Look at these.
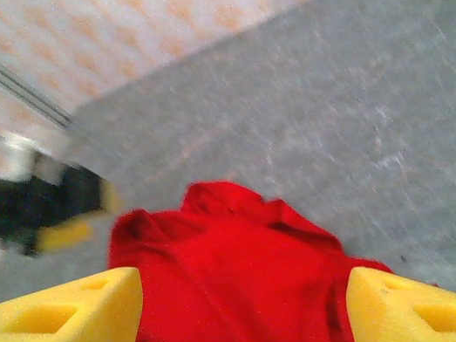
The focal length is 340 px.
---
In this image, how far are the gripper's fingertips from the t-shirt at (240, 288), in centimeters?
23.6 cm.
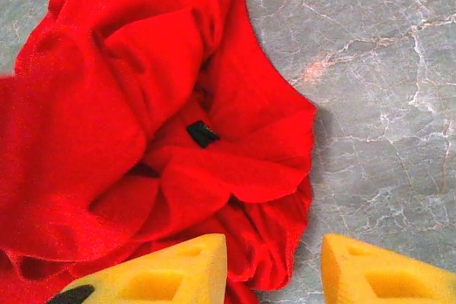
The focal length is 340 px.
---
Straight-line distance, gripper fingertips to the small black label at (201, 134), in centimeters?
12.8 cm.
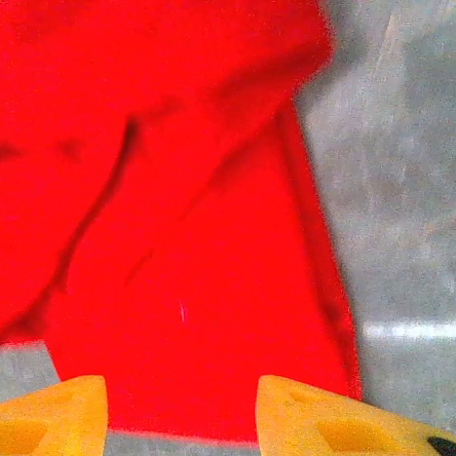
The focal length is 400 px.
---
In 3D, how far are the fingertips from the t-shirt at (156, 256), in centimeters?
9.8 cm.
